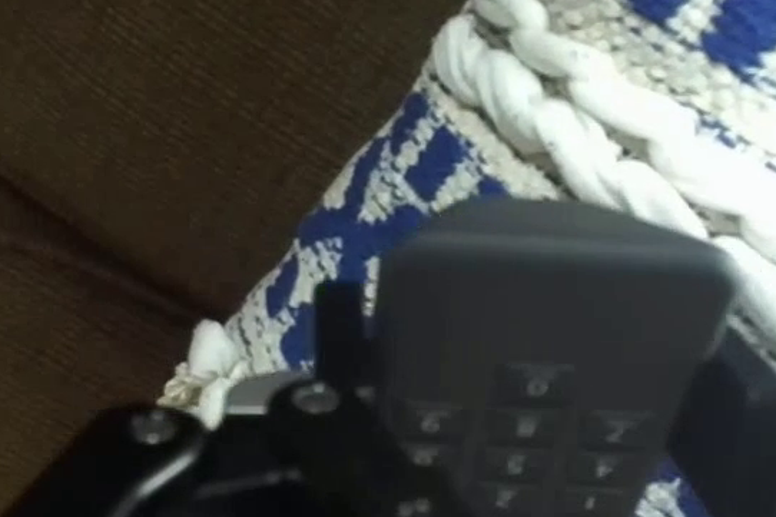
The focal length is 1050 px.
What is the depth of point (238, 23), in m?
0.36
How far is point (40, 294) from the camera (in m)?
0.42
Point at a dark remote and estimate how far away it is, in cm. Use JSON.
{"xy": [554, 304], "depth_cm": 13.3}
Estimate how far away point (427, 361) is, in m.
0.14
